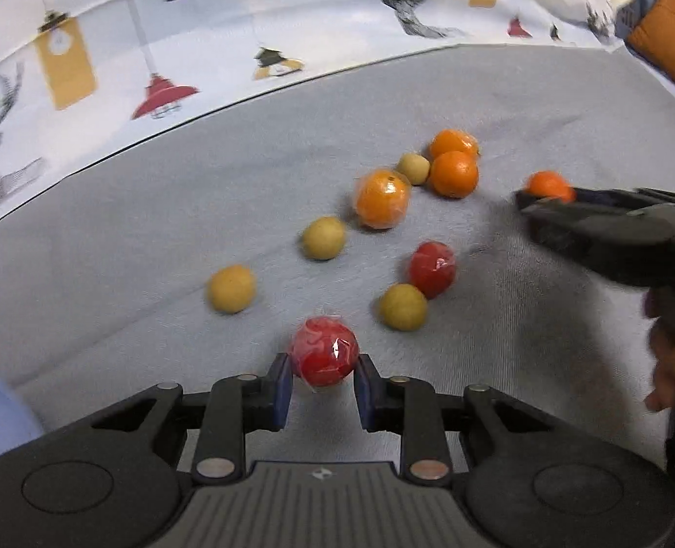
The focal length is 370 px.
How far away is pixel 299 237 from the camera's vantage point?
0.242 meters

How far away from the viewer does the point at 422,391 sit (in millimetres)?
95

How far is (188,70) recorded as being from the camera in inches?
14.16

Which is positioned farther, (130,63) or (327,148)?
(130,63)

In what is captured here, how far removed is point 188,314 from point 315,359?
0.355 ft

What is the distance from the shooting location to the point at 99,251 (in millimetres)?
234

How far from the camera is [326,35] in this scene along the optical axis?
0.406m

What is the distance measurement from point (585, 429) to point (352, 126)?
300 mm

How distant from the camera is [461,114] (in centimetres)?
32.7

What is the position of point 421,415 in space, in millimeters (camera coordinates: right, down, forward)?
(20, 34, 82)

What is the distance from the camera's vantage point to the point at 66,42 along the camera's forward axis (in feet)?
0.897

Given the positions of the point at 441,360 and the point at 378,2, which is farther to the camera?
the point at 378,2

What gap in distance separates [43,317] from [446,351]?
0.909 ft

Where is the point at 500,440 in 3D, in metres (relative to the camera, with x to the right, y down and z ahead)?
(0.035, 0.036, 0.066)

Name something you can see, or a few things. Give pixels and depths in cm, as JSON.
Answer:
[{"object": "wrapped red fruit", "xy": [325, 350], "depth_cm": 13.9}, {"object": "grey cloth", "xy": [140, 203], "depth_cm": 26.2}]

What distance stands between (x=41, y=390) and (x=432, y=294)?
26.3 centimetres

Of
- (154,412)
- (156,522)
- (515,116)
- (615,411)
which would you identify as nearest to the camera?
(156,522)

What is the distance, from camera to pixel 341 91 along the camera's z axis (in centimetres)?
34.9
